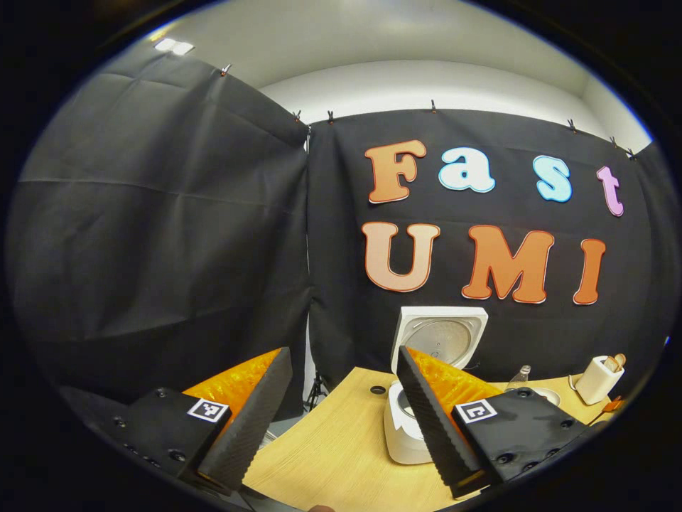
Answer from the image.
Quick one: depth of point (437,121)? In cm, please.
79.7 centimetres
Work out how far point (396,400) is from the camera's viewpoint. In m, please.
0.442 metres
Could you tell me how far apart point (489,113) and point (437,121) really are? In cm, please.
27.8 centimetres
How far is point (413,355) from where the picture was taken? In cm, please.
12.9 centimetres
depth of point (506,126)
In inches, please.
25.5 inches
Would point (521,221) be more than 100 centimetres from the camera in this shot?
no
